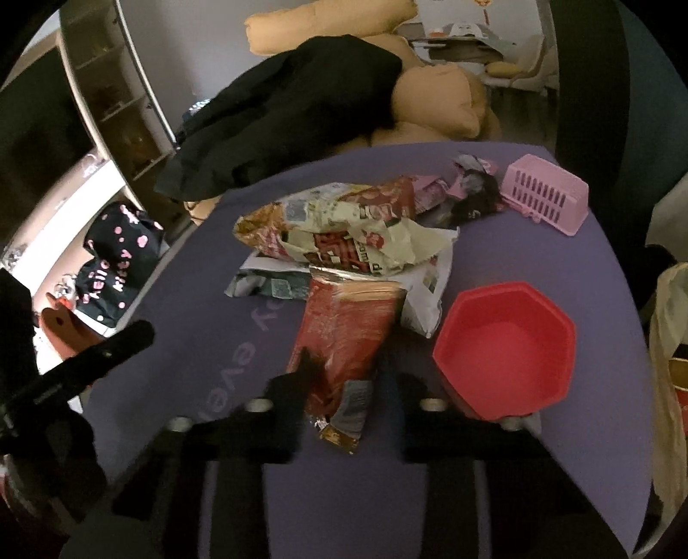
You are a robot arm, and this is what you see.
> Which of the two, the surface at x=234, y=163 or the surface at x=181, y=198, is further from the camera?
the surface at x=181, y=198
> Distance from camera to the surface at x=226, y=325: does it exceed 0.1 meters?
yes
> Report the depth value at the surface at x=314, y=90. [metres]
0.453 meters
